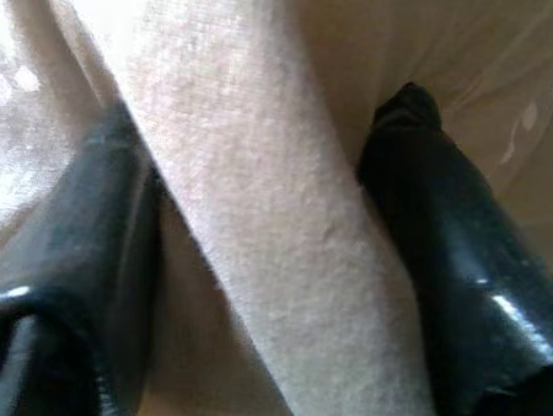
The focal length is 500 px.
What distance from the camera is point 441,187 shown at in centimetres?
6.2

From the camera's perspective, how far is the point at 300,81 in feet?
0.179

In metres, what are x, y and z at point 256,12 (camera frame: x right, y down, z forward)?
(-0.002, -0.021, 0.054)

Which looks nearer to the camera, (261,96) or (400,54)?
(261,96)

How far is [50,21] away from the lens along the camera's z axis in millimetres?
75

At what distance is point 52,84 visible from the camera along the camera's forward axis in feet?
0.253

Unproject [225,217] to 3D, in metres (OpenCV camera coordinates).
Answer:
(-0.006, 0.001, 0.057)

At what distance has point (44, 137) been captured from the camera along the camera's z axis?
7.8 centimetres

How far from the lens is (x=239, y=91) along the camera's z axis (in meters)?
0.054

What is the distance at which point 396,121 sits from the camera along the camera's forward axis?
0.075m

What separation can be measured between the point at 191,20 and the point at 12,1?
39 millimetres

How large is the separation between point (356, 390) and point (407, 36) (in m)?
0.052

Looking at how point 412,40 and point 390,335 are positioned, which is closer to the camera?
point 390,335

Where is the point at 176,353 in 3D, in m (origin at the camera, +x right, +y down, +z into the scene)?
(-0.014, 0.021, 0.069)

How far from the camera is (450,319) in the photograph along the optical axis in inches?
2.18

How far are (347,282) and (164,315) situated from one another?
0.088ft

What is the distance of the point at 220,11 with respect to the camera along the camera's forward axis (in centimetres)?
5.4

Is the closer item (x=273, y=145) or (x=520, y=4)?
(x=273, y=145)

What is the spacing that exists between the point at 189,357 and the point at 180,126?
0.033 meters
